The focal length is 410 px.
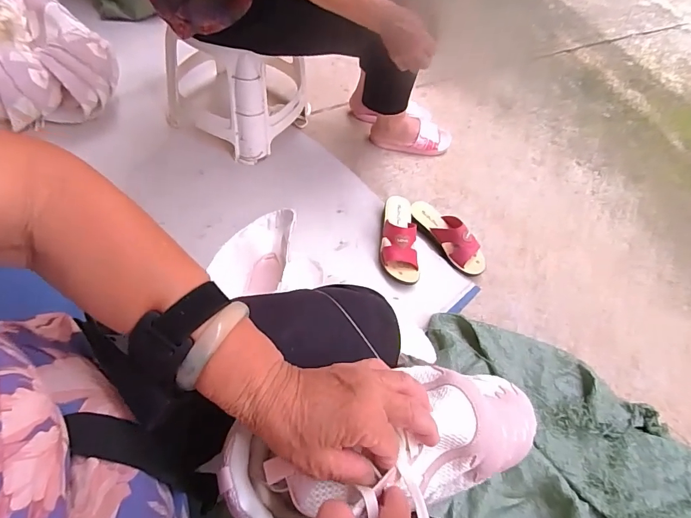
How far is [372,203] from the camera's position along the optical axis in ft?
3.352

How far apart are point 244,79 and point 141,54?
1.787 ft

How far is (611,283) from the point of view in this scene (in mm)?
1041

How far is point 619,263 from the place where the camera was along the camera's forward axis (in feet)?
3.542

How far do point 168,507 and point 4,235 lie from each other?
0.756ft

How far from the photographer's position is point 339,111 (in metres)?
1.194

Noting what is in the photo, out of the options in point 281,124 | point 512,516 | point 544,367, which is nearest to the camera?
point 512,516

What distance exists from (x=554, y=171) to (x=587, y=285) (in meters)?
0.389

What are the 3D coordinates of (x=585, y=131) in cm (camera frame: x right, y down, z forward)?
(80.3, -42.6, 136.4)

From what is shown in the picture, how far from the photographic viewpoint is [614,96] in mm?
1492

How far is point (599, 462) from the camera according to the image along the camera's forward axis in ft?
2.548

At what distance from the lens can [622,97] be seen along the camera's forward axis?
1.498 metres

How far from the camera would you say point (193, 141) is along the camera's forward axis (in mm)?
1023

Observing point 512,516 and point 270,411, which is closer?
point 270,411

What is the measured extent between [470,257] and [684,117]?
1.248m

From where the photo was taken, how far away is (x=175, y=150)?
101.4cm

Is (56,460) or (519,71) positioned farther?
(519,71)

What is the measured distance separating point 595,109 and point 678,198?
0.411m

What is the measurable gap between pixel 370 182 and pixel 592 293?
629 millimetres

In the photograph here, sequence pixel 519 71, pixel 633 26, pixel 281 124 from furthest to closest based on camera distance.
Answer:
pixel 633 26, pixel 519 71, pixel 281 124

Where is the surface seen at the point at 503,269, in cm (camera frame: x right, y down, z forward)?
(38.8, 2.6, 99.9)

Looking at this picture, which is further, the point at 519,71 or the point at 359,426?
the point at 519,71

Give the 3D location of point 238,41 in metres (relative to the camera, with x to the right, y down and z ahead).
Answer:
(-0.206, -0.416, 0.779)
